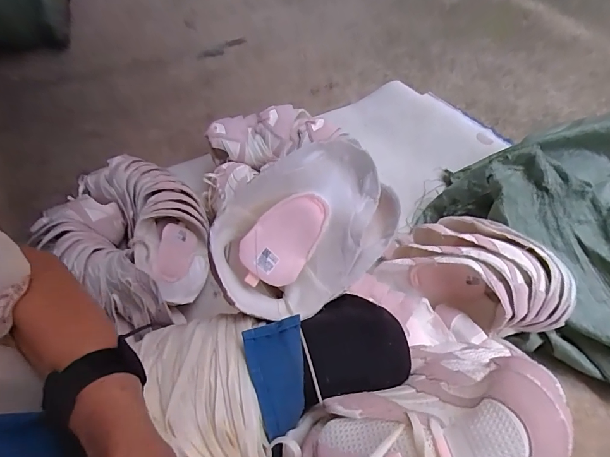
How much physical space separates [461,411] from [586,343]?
60.0cm

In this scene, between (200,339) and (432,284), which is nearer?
(200,339)

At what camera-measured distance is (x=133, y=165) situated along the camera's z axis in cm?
94.5

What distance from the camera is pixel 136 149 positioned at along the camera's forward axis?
1.295 m

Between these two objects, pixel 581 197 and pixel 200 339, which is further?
pixel 581 197

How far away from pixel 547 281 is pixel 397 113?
0.747 meters

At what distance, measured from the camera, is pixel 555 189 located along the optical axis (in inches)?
30.88

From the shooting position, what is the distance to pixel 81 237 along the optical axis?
840 mm

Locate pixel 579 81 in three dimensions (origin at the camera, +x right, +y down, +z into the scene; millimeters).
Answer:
(941, -504, 1307)

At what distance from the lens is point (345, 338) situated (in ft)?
1.295

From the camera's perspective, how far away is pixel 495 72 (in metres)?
1.366

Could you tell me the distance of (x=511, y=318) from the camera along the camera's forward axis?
61.2 centimetres

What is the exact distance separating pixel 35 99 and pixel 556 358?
1744 mm

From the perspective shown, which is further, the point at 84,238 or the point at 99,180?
the point at 99,180

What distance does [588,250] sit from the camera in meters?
0.775

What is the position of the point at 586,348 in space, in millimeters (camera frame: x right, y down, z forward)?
(549, 233, 742)

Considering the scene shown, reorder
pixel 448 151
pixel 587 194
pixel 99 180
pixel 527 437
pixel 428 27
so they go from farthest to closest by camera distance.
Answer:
1. pixel 428 27
2. pixel 448 151
3. pixel 99 180
4. pixel 587 194
5. pixel 527 437

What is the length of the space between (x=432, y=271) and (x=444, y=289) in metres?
0.048

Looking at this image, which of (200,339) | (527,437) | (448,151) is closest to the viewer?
(527,437)

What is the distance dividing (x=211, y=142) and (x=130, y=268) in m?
0.372

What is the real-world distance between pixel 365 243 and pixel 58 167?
133.0 centimetres

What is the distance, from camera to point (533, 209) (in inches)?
31.38

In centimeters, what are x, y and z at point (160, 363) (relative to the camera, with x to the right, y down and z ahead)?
(-14.8, 14.0, 39.2)
